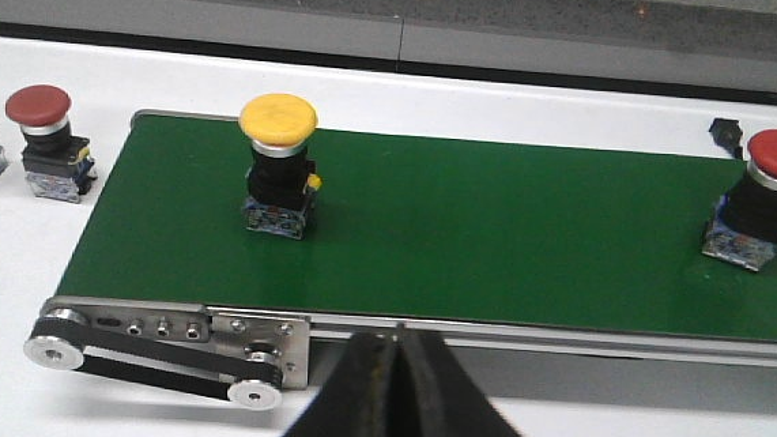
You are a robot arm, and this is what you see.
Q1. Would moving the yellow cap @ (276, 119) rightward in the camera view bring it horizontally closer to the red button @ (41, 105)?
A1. no

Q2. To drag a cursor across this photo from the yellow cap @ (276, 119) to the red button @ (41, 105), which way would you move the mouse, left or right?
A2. left

